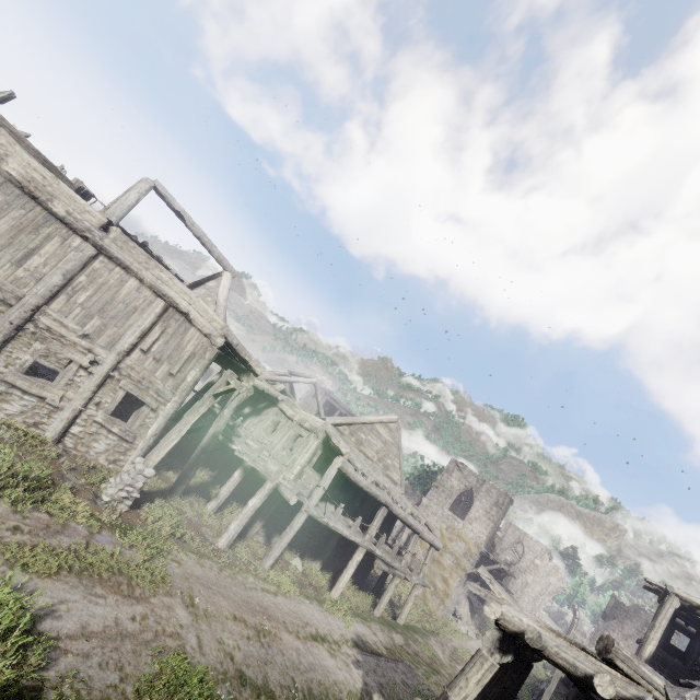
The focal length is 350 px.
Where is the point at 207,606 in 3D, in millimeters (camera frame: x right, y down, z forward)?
(-3552, 6383, 8711)

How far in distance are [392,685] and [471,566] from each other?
65.0 feet

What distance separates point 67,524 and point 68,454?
359cm

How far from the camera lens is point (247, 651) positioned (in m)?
8.36

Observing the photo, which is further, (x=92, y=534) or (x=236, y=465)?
(x=236, y=465)

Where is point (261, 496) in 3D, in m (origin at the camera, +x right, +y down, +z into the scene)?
(-3.27, 5.42, 13.00)

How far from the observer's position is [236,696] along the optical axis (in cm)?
704

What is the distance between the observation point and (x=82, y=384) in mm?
10430

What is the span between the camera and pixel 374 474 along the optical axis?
59.4 ft

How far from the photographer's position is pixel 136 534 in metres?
9.23

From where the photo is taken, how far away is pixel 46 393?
9.83 metres

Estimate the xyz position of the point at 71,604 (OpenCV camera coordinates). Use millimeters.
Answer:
(-4800, 4385, 6035)

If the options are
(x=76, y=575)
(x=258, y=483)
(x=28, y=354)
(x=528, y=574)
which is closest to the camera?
(x=76, y=575)

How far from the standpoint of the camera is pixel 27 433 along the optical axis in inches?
379

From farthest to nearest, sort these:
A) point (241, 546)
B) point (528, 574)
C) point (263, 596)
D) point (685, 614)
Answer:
point (528, 574)
point (685, 614)
point (241, 546)
point (263, 596)

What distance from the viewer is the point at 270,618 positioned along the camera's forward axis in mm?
10406

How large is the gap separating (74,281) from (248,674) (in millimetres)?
10838

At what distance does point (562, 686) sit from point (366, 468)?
37954 mm

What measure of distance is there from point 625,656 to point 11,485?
12101 millimetres

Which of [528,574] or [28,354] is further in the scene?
[528,574]

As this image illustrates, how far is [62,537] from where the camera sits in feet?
23.4

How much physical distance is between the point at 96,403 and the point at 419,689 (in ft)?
50.2

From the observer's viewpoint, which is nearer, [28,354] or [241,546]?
[28,354]
